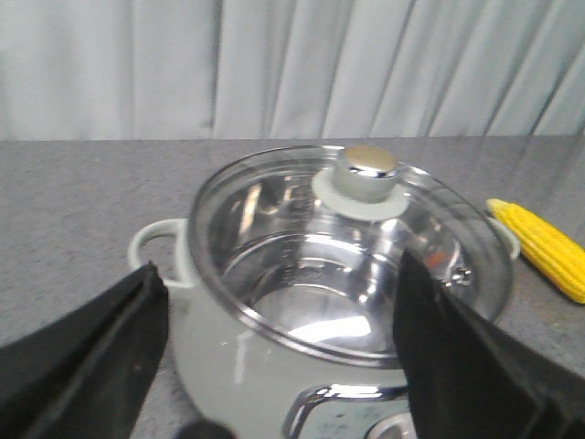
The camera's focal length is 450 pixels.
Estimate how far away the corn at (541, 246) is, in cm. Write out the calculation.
Real size ≈ 4.9 cm
Edge pixels: (529, 259), (557, 229)
Size in the image = √((557 - 529)² + (259 - 229)²) = 41 px
Depth = focal length · real size / size in the image = 450 · 4.9 / 41 = 53.8 cm
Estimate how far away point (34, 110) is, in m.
0.622
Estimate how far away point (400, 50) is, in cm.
72.5
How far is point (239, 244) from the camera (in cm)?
38.4
